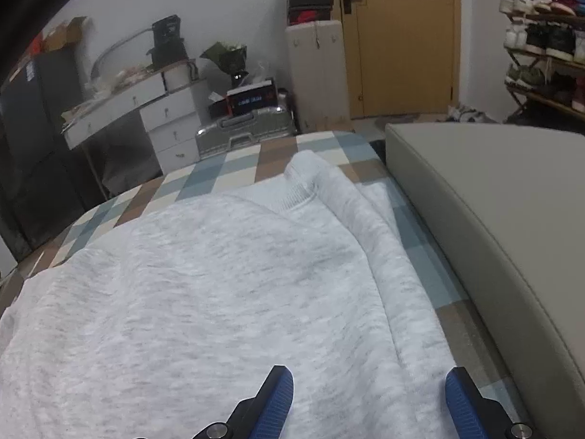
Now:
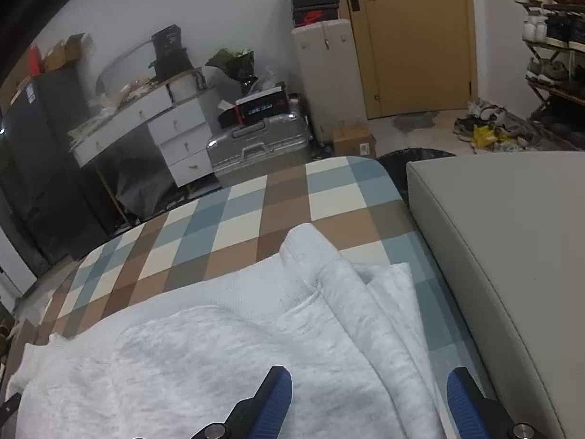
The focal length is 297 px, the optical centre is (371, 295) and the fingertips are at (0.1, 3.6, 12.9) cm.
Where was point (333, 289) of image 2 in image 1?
[329, 188]
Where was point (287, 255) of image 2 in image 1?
[291, 170]
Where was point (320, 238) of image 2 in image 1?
[318, 158]
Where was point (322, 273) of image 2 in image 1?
[318, 178]
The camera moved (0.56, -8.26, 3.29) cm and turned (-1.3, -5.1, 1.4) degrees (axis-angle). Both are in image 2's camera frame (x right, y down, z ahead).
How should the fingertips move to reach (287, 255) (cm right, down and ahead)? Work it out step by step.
In image 1: (291, 170)
Lens distortion: too large to triangulate
Estimated depth ≈ 20.8 cm
Right of the camera ≈ -6.1 cm
Down from the camera ≈ -2.9 cm
Offset = (right, down, depth) − fingertips = (-6.1, -2.9, 20.8) − (0.1, 3.6, 12.9) = (-6.2, -6.5, 7.9) cm
Between the fingers? no
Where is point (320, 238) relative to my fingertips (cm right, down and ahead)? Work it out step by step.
In image 1: (318, 158)
Lens distortion: too large to triangulate
Estimated depth ≈ 20.7 cm
Right of the camera ≈ -3.7 cm
Down from the camera ≈ -4.1 cm
Offset = (right, down, depth) − fingertips = (-3.7, -4.1, 20.7) − (0.1, 3.6, 12.9) = (-3.8, -7.7, 7.8) cm
Between the fingers? no
